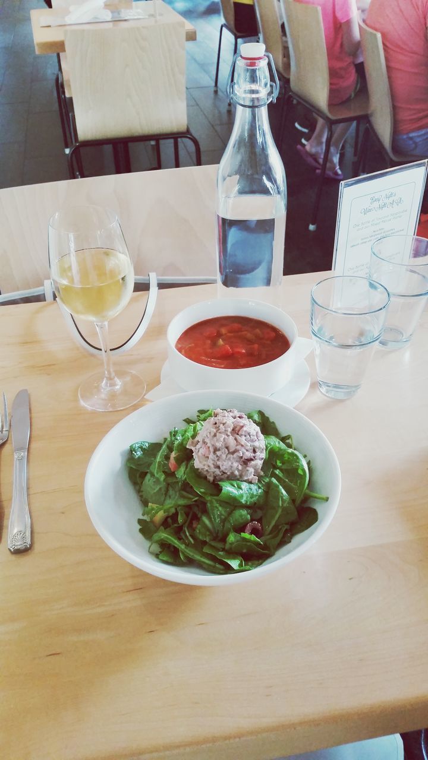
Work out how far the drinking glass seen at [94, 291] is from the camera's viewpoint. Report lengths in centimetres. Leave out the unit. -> 78.0
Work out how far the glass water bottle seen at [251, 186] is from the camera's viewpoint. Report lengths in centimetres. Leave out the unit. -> 95.7
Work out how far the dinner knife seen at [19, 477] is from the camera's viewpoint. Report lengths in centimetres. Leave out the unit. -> 73.1
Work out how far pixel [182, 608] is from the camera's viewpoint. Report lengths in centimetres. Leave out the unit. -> 63.6
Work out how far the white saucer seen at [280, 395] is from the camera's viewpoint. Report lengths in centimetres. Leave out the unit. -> 80.4
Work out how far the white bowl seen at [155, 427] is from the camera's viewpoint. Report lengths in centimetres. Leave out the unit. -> 71.5
